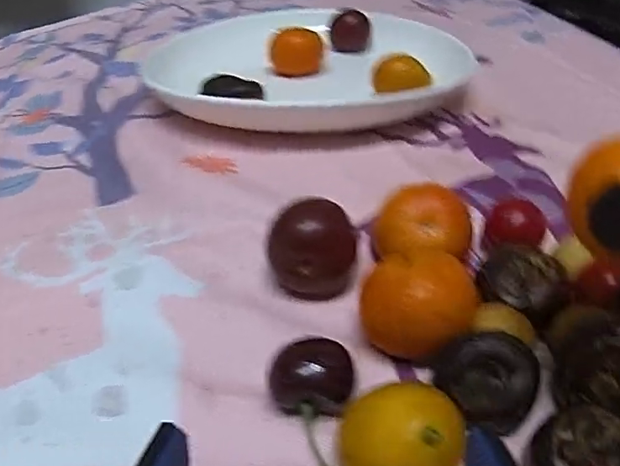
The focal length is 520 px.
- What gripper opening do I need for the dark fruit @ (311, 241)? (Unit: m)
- 0.036 m
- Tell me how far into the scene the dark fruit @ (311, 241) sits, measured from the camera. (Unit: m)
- 0.200 m
